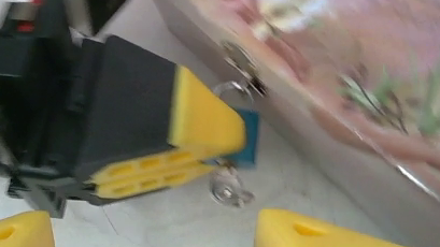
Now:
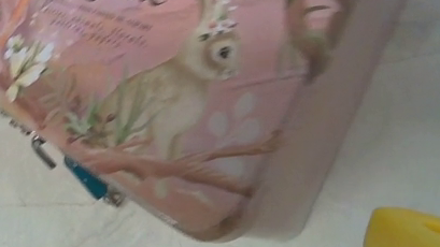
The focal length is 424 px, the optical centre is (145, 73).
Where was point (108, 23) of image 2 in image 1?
[417, 3]
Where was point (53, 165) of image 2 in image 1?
hidden
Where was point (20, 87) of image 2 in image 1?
[274, 29]
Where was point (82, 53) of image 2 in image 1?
[373, 22]
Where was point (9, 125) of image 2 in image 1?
hidden
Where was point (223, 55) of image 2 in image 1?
out of view
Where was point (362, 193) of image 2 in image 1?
out of view
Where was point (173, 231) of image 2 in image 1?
hidden
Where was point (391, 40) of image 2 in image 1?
out of view
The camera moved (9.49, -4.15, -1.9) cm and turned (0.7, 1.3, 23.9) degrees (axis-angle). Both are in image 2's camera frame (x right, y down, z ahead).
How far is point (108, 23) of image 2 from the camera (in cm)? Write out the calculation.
In image 1: (417, 3)
Lens distortion: small
With the camera's turn undone = (417, 3) rotated by (-0.7, -1.3, -23.9) degrees = (354, -91)
Shift in x = 354 - 108 = 246 px
Pixels from centre = 354 - 145 = 209 px
Depth = (focal length * move right - pixels from centre * move ahead) / shift = (424 * 9.49 - 209 * (-1.9)) / 246 = (4023.76 - (-397.1)) / 246 = 4420.86 / 246 = 18.0 cm
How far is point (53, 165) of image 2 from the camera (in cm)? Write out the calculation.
In image 1: hidden, so can't triangulate
Estimated depth ~ 28.3 cm
